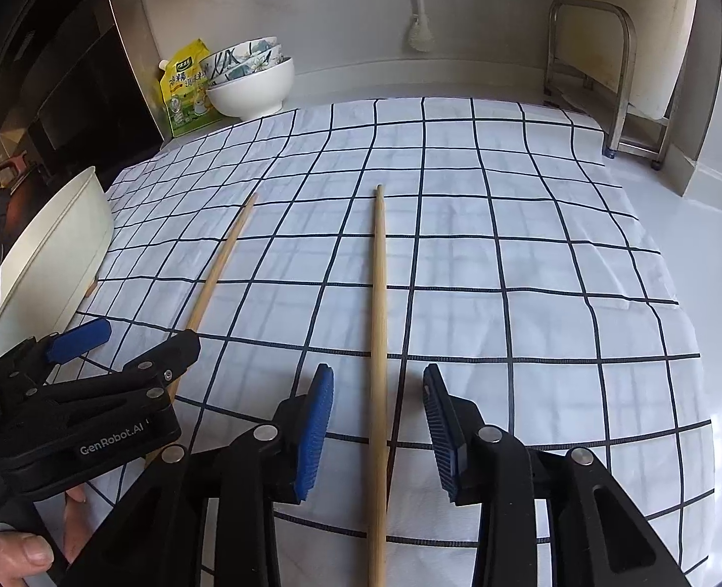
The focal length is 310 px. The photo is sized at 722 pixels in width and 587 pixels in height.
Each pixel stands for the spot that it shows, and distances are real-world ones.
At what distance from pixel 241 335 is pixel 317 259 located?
0.202 feet

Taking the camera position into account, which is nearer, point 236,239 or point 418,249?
point 418,249

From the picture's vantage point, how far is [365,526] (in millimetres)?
91

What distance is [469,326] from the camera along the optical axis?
0.446 ft

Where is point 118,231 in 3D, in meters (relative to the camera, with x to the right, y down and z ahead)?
(-0.286, -0.075, 0.277)

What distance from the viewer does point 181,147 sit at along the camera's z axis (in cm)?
35.1

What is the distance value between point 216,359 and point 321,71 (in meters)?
0.46

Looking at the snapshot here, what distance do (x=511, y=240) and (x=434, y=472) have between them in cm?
13.0

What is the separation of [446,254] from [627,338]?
0.361 feet

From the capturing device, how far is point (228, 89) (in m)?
0.32

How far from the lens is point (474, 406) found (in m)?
0.09

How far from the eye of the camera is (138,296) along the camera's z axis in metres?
0.19

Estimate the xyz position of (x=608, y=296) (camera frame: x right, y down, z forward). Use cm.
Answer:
(13.1, 0.1, 12.7)

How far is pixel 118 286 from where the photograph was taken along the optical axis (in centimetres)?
20.8

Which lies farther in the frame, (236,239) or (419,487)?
(236,239)

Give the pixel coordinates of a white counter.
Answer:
[705,242]

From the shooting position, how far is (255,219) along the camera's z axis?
21.7 cm

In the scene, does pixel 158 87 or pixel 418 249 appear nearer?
pixel 418 249
